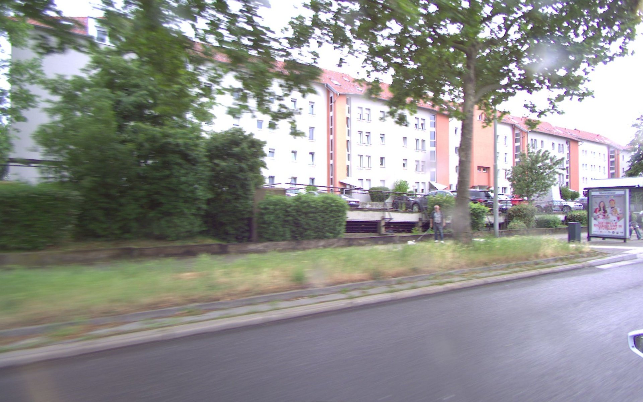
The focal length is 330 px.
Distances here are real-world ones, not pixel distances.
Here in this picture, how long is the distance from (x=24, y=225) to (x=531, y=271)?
12335mm

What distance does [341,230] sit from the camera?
43.5 ft

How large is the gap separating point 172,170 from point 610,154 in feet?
301

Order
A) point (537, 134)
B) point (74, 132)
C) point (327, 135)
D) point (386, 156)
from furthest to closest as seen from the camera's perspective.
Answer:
point (537, 134) > point (386, 156) > point (327, 135) > point (74, 132)

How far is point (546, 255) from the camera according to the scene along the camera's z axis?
855cm

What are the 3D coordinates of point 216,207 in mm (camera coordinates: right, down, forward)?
(-3913, 152, 12026)

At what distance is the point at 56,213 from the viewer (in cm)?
865

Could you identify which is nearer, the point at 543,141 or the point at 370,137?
the point at 370,137

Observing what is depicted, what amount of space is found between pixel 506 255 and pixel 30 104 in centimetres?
2788

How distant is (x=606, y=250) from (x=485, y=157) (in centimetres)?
4421

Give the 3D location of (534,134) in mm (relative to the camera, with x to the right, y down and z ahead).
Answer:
(36420, -11478, 56929)

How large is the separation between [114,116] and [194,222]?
179 inches

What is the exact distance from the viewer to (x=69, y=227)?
31.6 ft

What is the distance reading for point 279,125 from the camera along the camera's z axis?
744cm

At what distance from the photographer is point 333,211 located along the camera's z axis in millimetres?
12923

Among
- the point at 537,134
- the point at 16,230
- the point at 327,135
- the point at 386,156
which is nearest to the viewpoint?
the point at 16,230

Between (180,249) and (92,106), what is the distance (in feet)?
17.8

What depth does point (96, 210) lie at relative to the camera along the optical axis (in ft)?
31.4

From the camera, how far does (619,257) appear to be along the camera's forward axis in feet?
31.1

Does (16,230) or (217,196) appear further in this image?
(217,196)

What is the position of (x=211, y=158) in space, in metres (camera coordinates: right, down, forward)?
(-4.09, -1.55, 11.96)

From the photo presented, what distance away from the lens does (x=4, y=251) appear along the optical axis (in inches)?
318

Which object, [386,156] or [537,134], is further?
[537,134]
